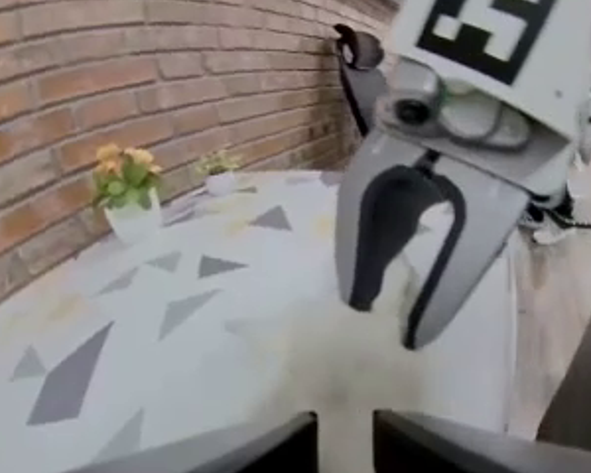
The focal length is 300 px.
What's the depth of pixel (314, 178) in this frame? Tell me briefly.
About 0.577 m from the camera.
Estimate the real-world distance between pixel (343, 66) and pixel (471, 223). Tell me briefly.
Around 0.934 m.
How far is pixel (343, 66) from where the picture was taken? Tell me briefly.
0.882 m or so.
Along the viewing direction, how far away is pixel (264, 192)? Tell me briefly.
The depth is 0.554 m.
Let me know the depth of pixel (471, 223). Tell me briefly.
It's about 0.122 m away.
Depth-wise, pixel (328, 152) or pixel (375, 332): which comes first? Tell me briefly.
I'd say pixel (375, 332).
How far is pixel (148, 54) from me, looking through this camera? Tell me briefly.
About 0.517 m from the camera.
